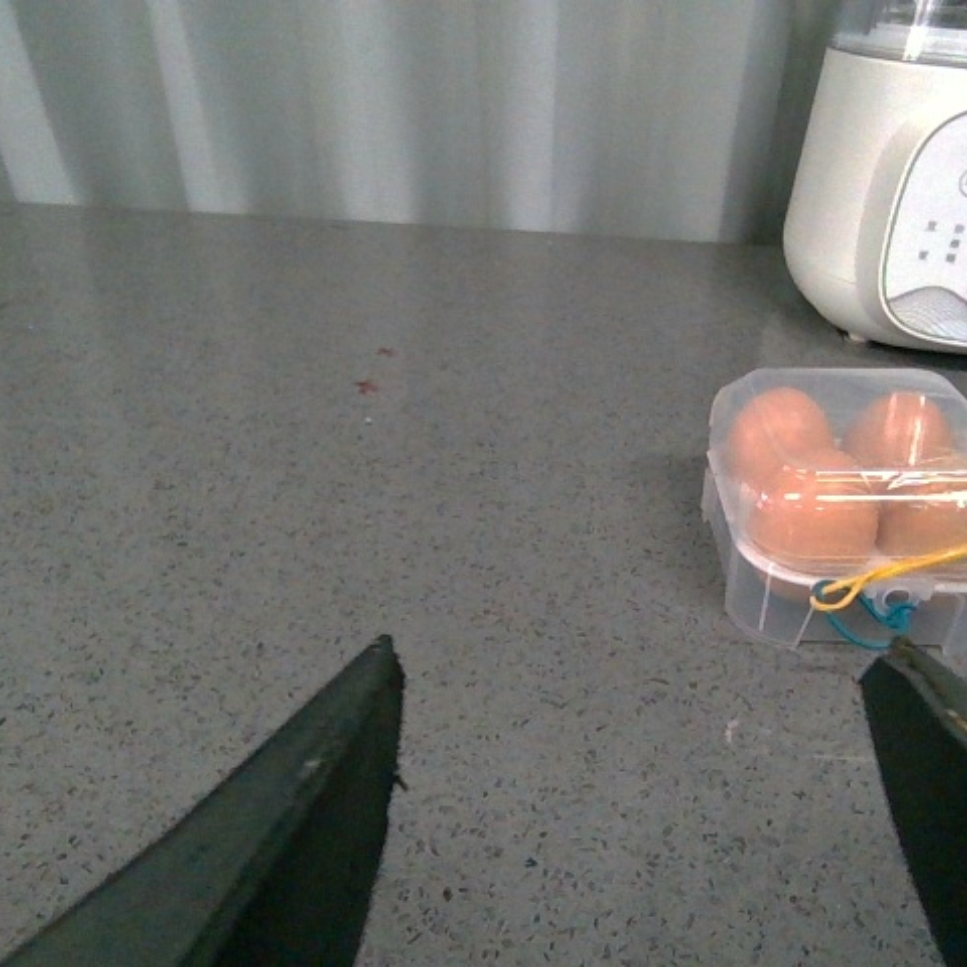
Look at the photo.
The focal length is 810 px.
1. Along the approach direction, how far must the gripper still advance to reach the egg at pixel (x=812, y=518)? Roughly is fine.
14 cm
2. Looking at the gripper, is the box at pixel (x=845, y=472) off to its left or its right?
right
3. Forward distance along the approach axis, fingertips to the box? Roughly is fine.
15 cm
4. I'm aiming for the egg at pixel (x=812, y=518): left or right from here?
right
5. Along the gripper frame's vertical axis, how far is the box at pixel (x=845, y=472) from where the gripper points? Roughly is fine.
down by 5 cm
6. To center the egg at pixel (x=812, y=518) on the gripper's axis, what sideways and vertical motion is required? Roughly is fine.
right by 7 cm, then down by 7 cm
